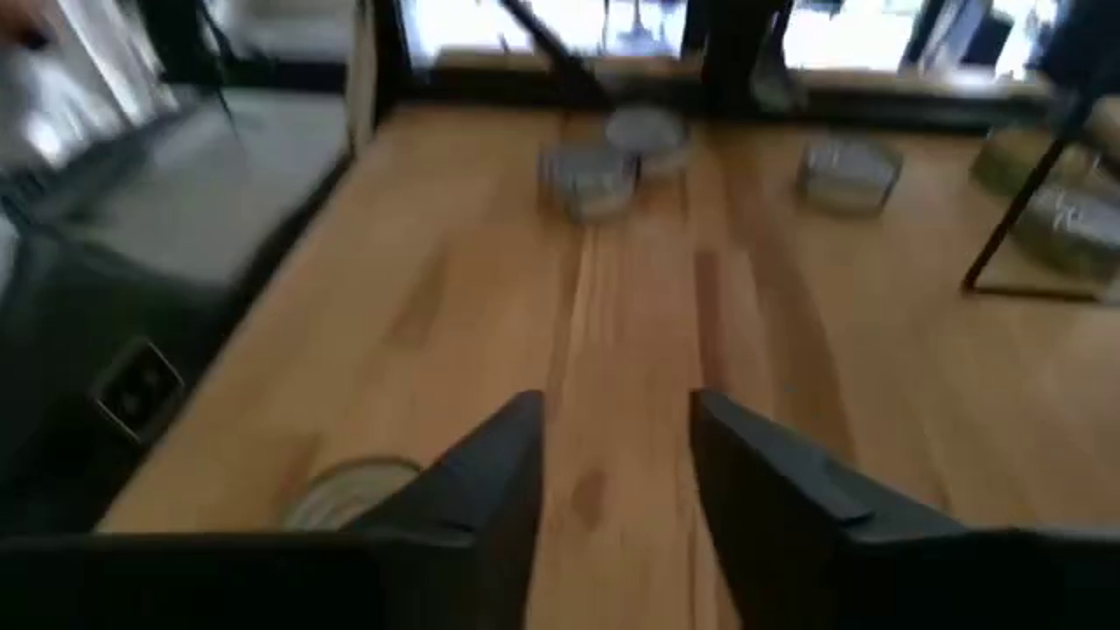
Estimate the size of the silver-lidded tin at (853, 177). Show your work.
True span ~ 7.5 cm
Opposite edges: (801, 164), (891, 188)
Span in the image = sqrt((891 - 801)**2 + (188 - 164)**2) = 93 px
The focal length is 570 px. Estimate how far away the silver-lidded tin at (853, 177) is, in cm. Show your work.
Distance = focal length * true span / span in the image = 570 * 7.5 / 93 = 46.0 cm
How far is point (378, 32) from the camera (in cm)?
56.8
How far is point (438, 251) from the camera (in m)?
0.447
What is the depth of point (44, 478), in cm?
29.5
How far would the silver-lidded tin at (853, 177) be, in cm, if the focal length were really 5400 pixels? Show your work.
Distance = focal length * true span / span in the image = 5400 * 7.5 / 93 = 435.5 cm
